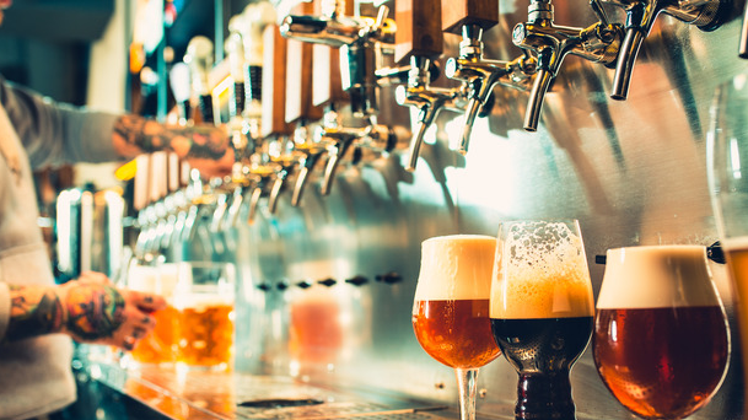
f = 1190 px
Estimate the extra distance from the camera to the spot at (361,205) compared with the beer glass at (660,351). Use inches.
29 inches

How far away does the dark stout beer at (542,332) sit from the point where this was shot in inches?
32 inches

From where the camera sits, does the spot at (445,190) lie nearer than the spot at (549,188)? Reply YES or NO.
NO

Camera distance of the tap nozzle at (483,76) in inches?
41 inches

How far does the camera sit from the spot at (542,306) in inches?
32 inches

